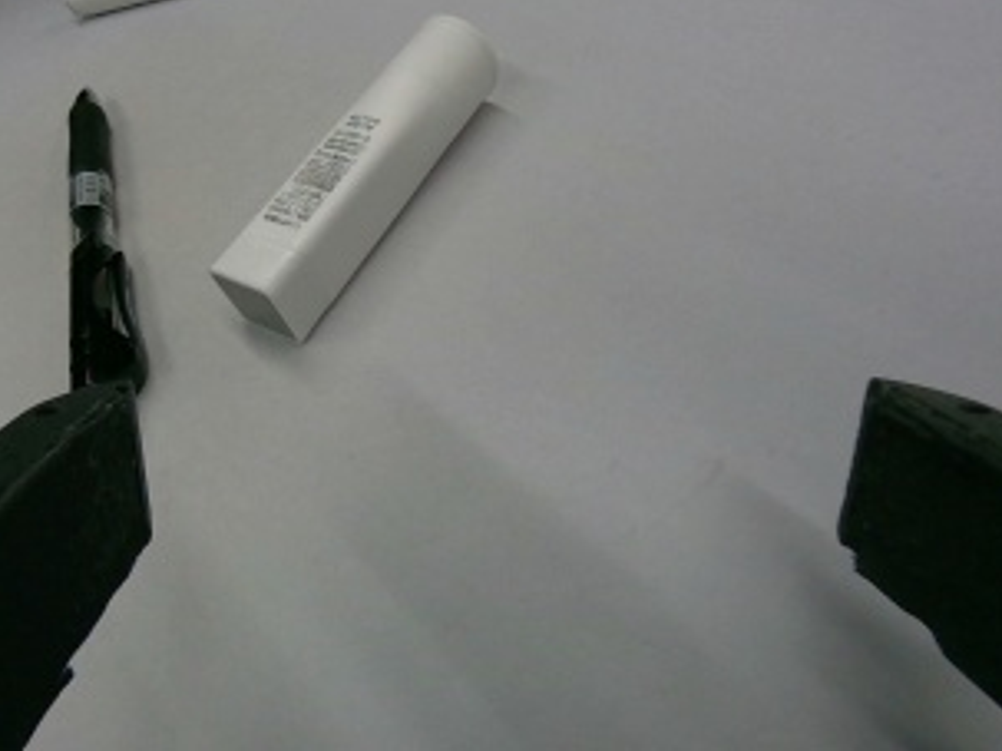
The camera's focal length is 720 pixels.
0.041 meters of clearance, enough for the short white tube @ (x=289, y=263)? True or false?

True

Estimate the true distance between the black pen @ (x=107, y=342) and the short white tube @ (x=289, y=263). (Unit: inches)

I'd say 1.9 inches.

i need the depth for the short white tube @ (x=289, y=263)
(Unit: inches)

5.9 inches from the camera.

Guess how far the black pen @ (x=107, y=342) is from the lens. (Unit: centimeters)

It's 16.4 centimeters away.

